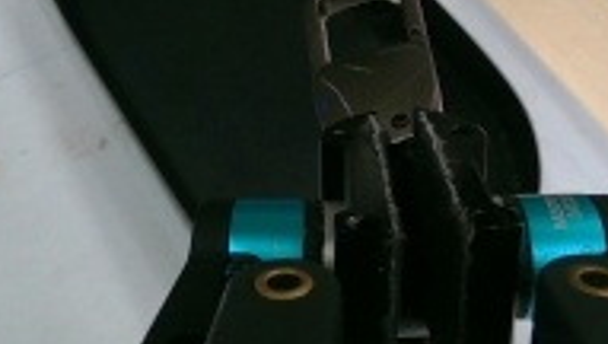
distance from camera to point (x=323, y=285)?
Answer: 7.4 centimeters
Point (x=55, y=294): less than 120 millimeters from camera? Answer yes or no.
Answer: no
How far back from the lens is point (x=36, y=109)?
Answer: 33.1 centimeters
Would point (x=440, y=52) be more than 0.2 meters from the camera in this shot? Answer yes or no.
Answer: yes
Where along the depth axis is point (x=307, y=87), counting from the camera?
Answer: 33.7 centimeters
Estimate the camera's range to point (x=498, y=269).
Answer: 8.4 centimeters
